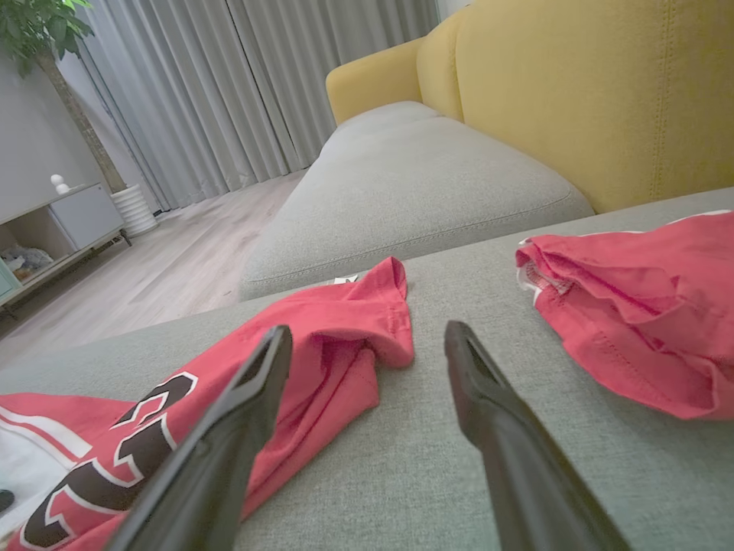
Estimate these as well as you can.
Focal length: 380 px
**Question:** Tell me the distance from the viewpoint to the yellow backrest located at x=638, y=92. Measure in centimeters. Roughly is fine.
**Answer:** The depth is 44 centimeters.

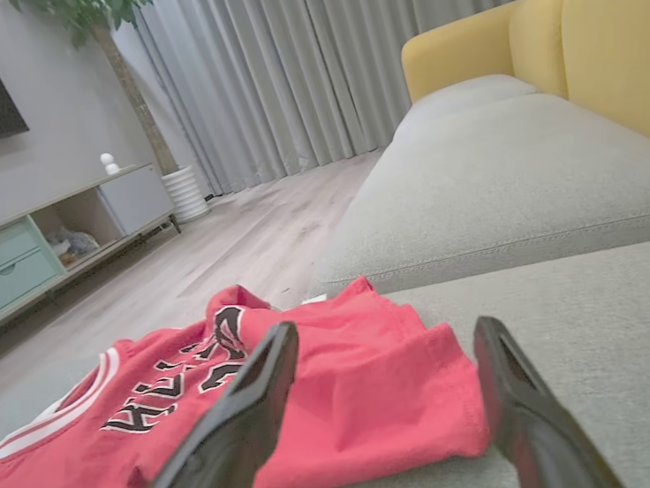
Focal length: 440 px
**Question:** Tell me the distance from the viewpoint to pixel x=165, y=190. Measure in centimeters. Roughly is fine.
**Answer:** The depth is 305 centimeters.

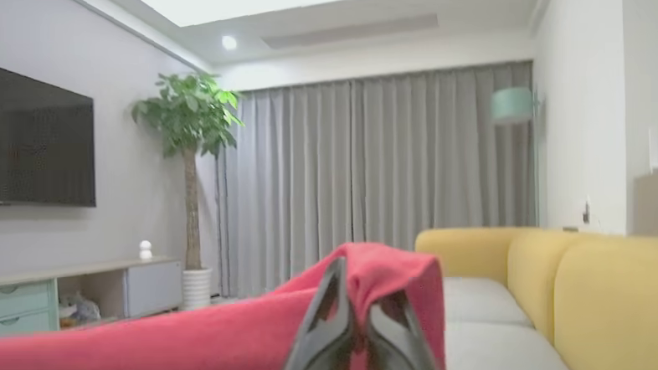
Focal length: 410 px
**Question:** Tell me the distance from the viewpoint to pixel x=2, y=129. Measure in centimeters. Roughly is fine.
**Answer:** The depth is 219 centimeters.

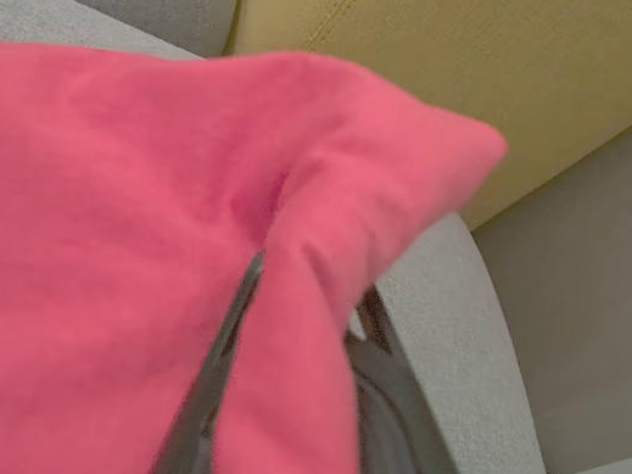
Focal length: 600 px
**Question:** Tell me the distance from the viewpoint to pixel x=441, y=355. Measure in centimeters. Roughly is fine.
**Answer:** The depth is 32 centimeters.

